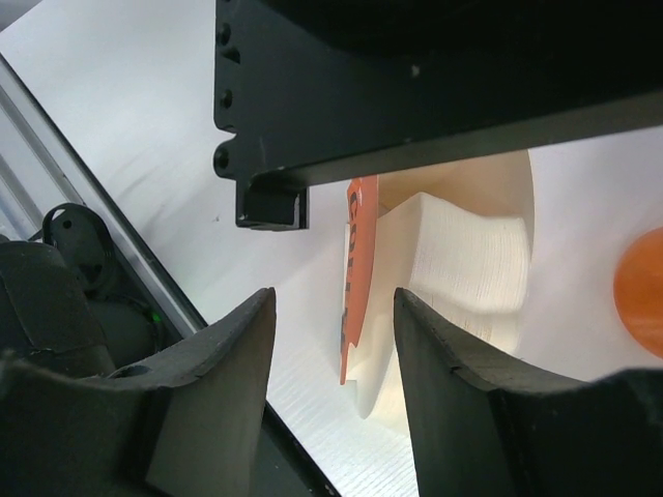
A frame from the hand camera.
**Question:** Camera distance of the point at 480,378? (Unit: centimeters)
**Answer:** 6.8

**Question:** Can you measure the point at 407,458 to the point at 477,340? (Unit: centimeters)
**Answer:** 19.7

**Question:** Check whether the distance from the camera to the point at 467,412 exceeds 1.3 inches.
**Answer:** Yep

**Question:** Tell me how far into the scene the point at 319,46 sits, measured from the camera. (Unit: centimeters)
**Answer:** 4.9

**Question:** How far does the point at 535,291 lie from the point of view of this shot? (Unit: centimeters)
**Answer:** 26.3

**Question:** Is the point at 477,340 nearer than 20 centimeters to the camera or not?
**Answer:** Yep

